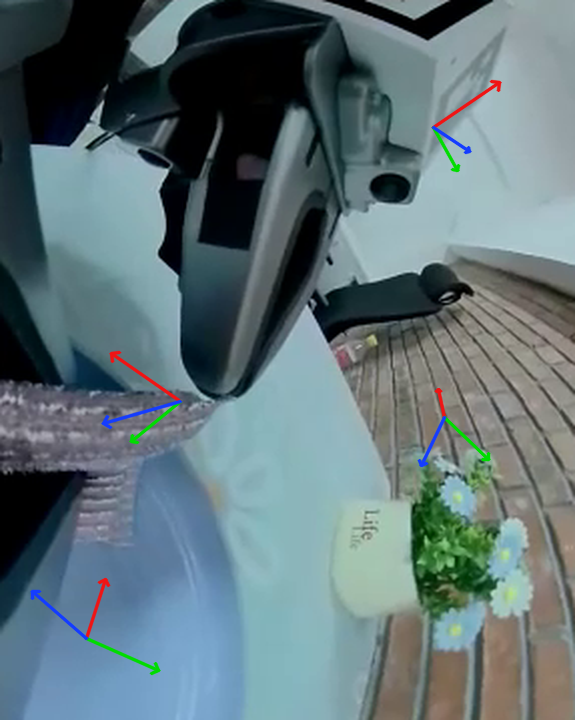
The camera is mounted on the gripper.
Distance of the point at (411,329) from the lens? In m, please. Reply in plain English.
Close to 1.41 meters.
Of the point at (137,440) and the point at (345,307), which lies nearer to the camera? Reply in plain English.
the point at (137,440)
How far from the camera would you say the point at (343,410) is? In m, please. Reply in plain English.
Approximately 0.45 meters.
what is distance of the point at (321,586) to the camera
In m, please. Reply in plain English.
The depth is 0.22 meters.
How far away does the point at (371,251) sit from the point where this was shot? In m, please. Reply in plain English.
Estimated at 2.44 meters.
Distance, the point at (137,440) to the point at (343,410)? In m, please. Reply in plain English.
roughly 0.39 meters
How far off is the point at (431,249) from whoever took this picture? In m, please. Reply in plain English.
That's 2.46 meters.
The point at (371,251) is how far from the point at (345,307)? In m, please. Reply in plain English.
About 1.29 meters.
